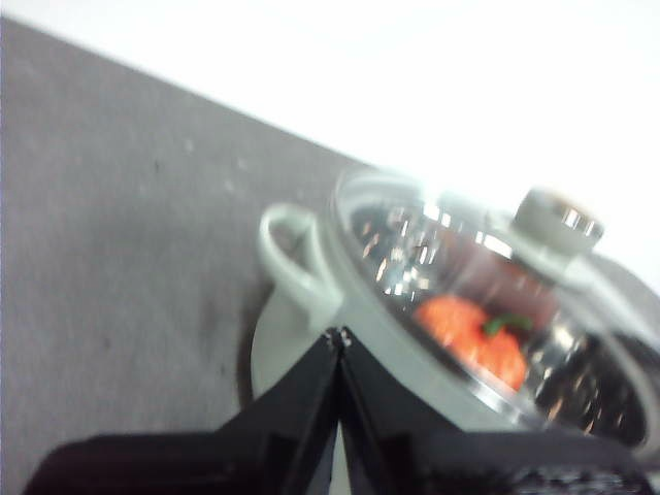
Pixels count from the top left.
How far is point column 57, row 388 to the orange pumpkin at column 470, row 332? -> 245 mm
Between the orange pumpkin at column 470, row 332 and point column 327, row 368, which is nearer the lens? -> point column 327, row 368
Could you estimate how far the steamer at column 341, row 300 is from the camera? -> 220 mm
